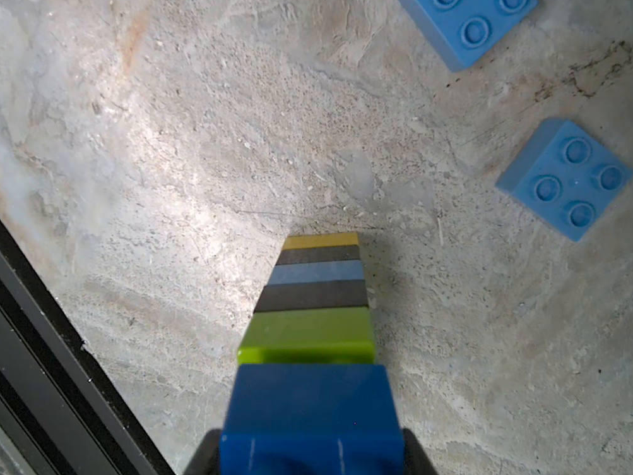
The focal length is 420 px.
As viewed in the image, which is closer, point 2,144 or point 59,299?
point 2,144

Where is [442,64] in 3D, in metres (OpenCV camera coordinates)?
(0.050, -0.065, 0.170)

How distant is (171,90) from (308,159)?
64mm

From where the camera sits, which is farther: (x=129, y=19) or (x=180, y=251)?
(x=180, y=251)

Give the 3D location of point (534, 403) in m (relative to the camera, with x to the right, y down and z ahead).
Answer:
(0.103, 0.073, 0.212)

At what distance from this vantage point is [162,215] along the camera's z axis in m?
0.188

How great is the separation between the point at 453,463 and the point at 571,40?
18.8cm

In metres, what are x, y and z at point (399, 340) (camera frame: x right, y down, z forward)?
(0.038, 0.044, 0.204)

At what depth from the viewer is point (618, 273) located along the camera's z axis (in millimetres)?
193

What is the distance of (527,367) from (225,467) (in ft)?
0.585

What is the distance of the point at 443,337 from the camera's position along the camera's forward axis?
7.99 inches

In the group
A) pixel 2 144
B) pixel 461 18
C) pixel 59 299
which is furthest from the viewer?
pixel 59 299

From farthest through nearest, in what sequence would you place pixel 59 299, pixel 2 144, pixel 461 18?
pixel 59 299, pixel 2 144, pixel 461 18

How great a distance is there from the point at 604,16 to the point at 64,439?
0.305m

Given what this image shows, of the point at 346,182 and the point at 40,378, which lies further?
the point at 40,378

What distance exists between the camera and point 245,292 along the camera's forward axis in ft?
0.650

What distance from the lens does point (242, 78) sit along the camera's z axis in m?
0.172

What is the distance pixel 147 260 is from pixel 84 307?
40mm

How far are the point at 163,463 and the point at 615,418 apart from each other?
0.224 meters

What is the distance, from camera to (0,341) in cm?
20.7

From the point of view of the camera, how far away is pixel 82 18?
6.52 inches

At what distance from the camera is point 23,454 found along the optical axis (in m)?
0.223

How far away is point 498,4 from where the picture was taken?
0.148 metres
